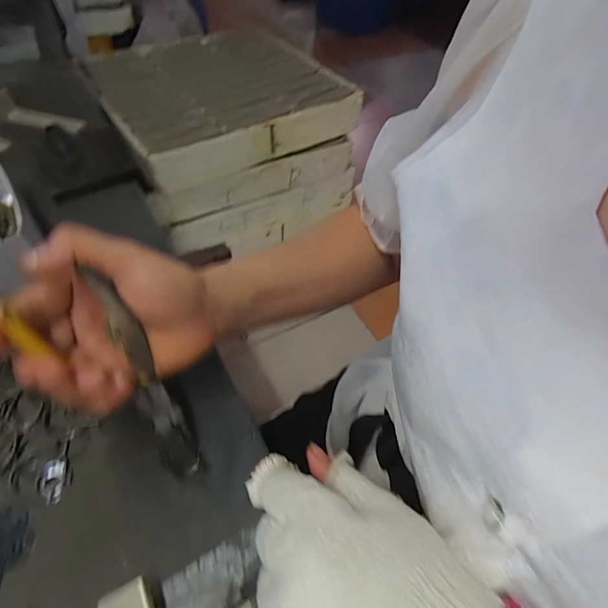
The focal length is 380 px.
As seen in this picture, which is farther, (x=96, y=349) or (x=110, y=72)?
(x=110, y=72)

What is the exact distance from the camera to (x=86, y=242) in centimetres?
20.0

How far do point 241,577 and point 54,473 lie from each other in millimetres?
145

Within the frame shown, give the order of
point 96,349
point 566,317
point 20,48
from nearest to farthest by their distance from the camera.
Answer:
point 566,317 → point 96,349 → point 20,48

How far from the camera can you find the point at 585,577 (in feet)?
0.476

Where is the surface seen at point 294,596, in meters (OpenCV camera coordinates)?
(-0.004, 0.124, 0.163)

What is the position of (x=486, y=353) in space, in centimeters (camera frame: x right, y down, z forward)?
(8.6, 2.3, 18.0)

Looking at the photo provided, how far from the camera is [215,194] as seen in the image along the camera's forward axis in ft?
2.695

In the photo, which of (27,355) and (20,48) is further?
(20,48)

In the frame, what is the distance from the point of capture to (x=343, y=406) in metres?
0.388

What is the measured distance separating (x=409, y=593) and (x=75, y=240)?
0.227 m

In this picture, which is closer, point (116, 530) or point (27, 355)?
point (27, 355)

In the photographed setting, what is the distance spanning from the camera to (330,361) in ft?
1.586

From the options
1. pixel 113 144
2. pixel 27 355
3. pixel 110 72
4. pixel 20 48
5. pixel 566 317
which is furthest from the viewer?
pixel 110 72

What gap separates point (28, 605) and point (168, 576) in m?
0.078

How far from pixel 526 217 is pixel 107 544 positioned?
12.05 inches

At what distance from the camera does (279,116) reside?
0.785 meters

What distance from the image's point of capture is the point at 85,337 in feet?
0.749

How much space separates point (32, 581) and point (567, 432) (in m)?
0.302

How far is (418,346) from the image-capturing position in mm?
209

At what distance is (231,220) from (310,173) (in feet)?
0.731

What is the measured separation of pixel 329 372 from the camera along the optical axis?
1.594 ft

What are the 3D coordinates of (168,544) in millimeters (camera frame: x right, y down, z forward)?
(-86, 152, 242)
